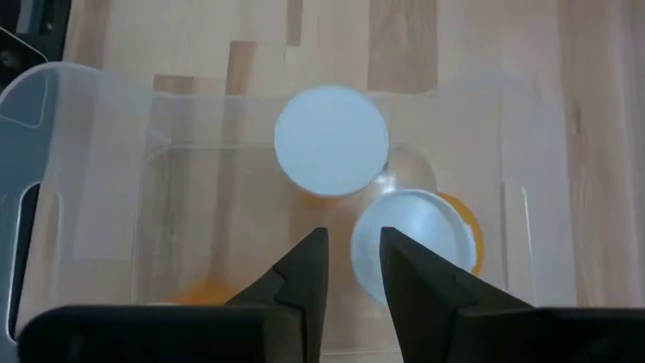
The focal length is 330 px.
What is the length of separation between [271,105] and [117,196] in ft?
0.338

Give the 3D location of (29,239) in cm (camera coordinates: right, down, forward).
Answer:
(-16.1, 3.0, 17.8)

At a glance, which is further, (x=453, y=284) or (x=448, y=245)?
(x=448, y=245)

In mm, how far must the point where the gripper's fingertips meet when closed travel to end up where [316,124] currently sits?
47

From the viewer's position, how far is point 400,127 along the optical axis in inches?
8.09

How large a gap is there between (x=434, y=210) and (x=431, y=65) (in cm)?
12.8

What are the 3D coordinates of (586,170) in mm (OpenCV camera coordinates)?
(171, -9, 211)

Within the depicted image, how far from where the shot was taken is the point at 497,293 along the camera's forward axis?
0.063 metres

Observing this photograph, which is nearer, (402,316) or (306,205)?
(402,316)

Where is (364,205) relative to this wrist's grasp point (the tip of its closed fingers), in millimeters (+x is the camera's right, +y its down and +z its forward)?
(14, -6, 87)

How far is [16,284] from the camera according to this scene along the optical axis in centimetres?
17.4

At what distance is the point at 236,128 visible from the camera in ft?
0.644

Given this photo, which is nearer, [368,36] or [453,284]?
[453,284]

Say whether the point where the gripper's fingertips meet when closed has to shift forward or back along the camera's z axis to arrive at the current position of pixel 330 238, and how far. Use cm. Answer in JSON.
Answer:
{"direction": "forward", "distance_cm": 8.3}

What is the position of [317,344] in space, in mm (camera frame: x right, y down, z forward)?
(-1, 39, 79)

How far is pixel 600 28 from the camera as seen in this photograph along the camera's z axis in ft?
0.746

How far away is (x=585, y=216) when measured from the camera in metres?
0.207

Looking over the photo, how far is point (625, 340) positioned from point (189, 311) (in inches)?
1.87

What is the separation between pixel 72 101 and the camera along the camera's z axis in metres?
0.189

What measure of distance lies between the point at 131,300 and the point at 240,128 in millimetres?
114

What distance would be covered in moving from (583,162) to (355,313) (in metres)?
0.177

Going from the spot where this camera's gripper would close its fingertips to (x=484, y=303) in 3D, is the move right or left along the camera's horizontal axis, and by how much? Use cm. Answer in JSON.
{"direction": "right", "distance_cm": 1.9}

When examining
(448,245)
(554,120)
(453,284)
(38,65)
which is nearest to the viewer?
(453,284)

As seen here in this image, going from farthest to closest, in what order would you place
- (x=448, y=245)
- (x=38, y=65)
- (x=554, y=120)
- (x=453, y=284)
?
(x=554, y=120) > (x=38, y=65) > (x=448, y=245) > (x=453, y=284)

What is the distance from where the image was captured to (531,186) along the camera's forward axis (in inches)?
8.15

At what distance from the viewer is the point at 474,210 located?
0.662ft

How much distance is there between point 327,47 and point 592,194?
0.195 m
